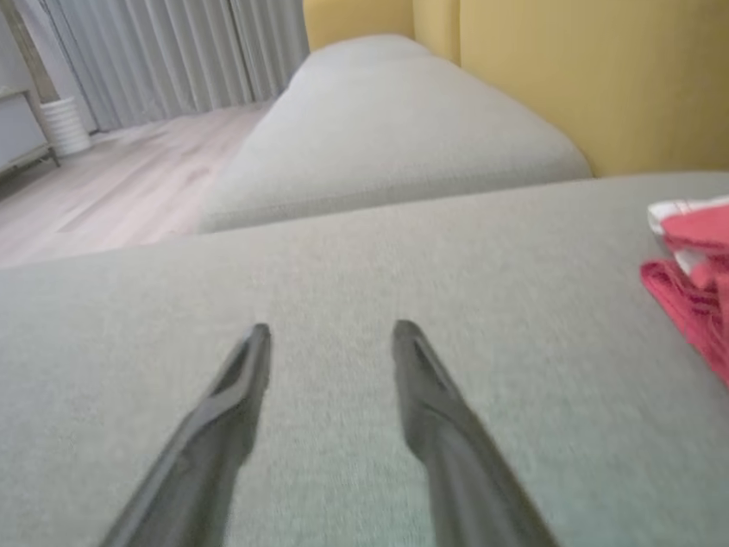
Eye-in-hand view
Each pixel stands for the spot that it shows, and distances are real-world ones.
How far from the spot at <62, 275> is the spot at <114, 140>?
132 inches
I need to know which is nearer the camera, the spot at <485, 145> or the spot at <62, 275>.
the spot at <62, 275>
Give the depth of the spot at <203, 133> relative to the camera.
108 inches
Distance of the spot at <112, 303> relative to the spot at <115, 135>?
142 inches
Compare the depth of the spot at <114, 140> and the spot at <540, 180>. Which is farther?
the spot at <114, 140>
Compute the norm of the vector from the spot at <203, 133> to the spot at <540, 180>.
105 inches
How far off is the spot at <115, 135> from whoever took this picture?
128 inches
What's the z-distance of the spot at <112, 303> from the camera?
12 inches
